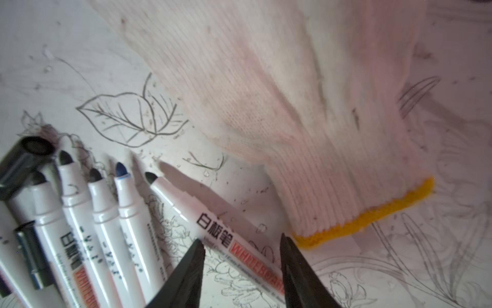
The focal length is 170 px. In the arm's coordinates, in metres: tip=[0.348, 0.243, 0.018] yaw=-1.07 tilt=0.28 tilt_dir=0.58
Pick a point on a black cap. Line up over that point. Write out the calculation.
Black cap: at (40, 273)
Spot straight below the gripper: (242, 249)
Error right in the image ≈ -0.115 m
Error up in the image ≈ -0.016 m
Image right, in the arm's axes = (cos(yaw), sin(yaw)) = (cos(-1.07), sin(-1.07)) = (0.480, -0.877)
Image up, in the arm's axes = (-sin(yaw), cos(yaw)) = (0.877, 0.480)
Move = error right · image right + error up · image up = -0.115 · (0.480, -0.877) + (-0.016) · (0.877, 0.480) = (-0.069, 0.093) m
New position = tip + move = (0.348, 0.243) + (-0.069, 0.093) = (0.279, 0.336) m
Length of the move = √((-0.069)² + 0.093²) = 0.116 m
Already lined up (within 0.02 m)? 0.116 ≥ 0.02, so no
